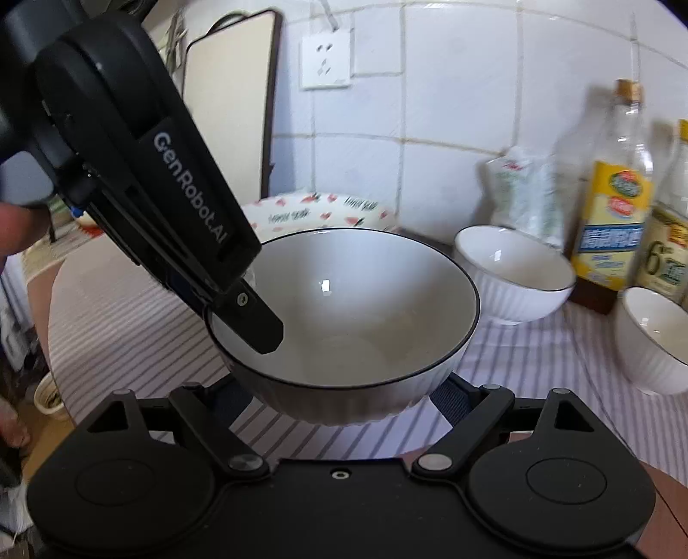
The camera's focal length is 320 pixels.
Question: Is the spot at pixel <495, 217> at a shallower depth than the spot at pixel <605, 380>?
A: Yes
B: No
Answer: B

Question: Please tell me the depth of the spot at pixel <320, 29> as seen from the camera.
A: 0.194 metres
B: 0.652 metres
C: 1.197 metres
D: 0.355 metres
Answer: D

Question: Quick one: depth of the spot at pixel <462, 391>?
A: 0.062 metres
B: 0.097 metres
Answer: B

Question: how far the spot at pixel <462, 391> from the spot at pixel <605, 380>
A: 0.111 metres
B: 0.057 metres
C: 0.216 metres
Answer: C

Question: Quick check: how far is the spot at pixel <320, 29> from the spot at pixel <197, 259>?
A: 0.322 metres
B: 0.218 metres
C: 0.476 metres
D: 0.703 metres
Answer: C

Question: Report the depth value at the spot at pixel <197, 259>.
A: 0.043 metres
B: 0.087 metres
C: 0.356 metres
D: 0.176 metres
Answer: B

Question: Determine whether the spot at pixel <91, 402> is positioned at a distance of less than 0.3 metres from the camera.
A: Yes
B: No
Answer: A

